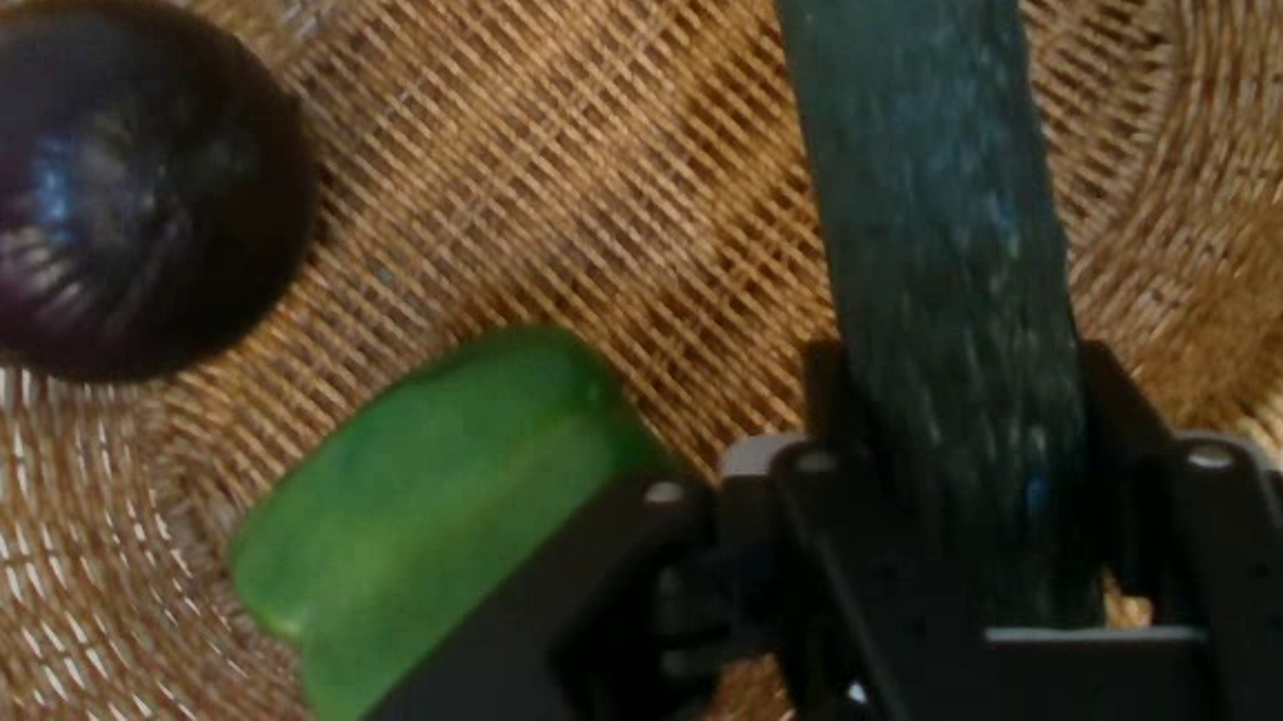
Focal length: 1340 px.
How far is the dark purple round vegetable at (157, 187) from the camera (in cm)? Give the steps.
Physical size ≈ 7.8 cm
Edges: (157, 1), (157, 377)
Apparent size = 377 - 1 = 376 px
Distance = focal length · physical size / apparent size = 1340 · 7.8 / 376 = 27.8 cm
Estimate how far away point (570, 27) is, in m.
0.329
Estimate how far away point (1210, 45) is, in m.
0.305
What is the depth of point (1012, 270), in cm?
15.4
